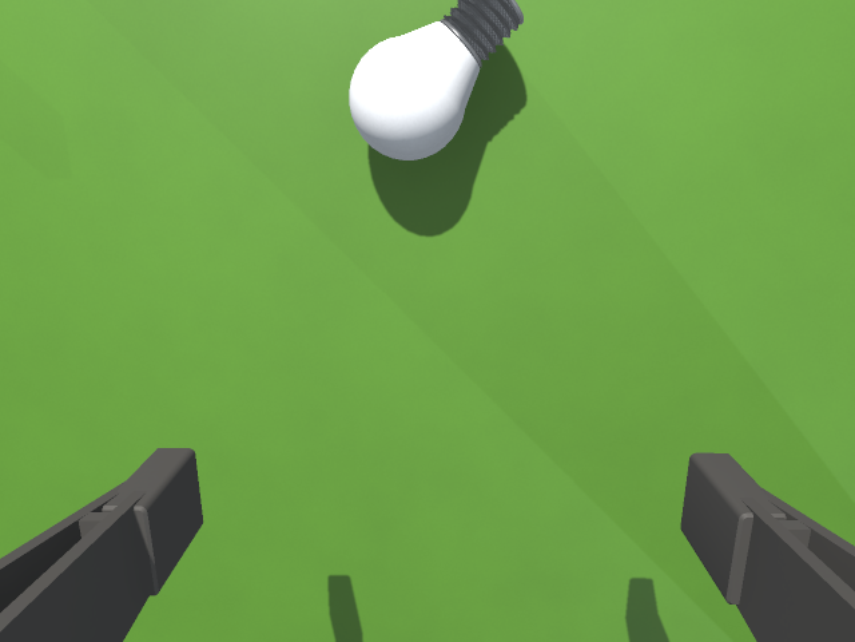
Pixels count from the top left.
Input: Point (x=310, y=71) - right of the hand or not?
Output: No.
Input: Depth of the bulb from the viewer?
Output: Roughly 15.3 cm.
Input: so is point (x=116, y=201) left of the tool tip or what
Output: Yes.
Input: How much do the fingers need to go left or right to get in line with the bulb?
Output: 0.4 cm left.
